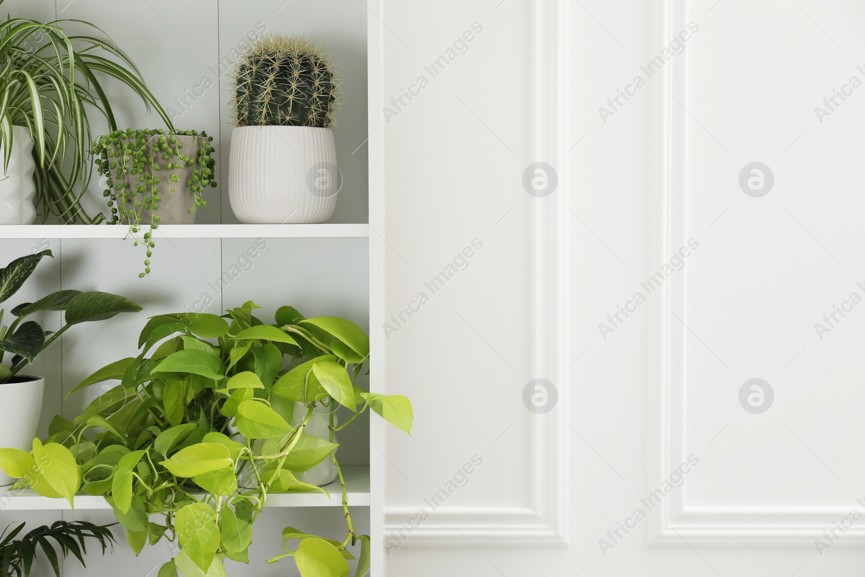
Query: how far is the string of pearls plant at column 152, row 174 from the white ceramic pot at column 283, row 174 in real life
[meters]
Result: 0.157
Query: Test: the string of pearls plant width greater than 0.073 m?
Result: Yes
Query: Tell me the width of the white ceramic pot at column 283, row 174 in the real world. [meters]
Result: 0.136
Query: Let me know the depth of the white ceramic pot at column 283, row 174. [meters]
Result: 0.849
Query: How far away does the string of pearls plant sit from the point where this was shot (meters)?
Result: 0.850
